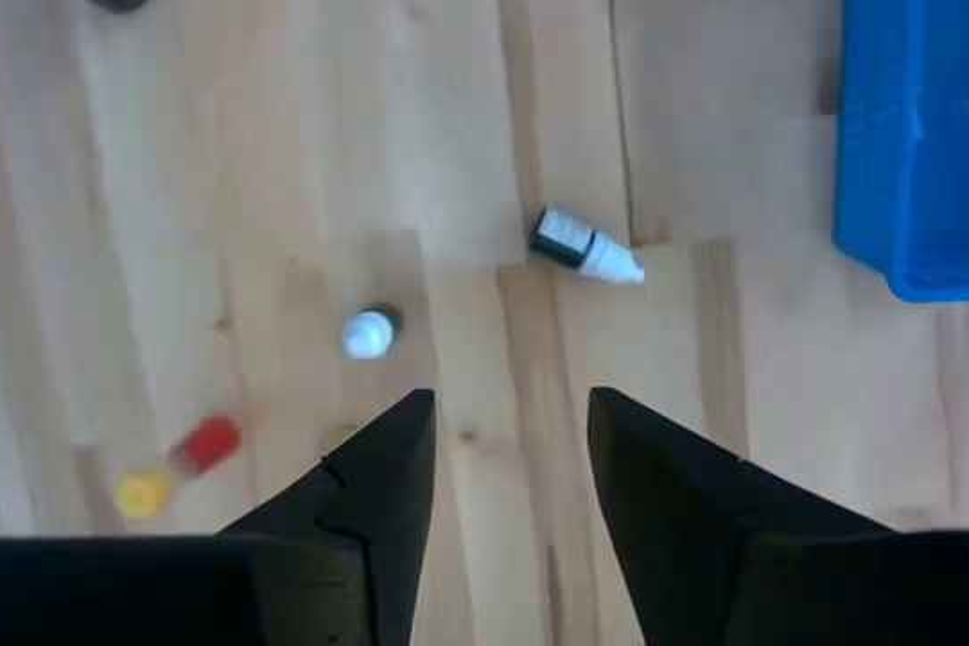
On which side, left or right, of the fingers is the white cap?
left

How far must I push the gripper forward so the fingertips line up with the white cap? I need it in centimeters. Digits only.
10.5

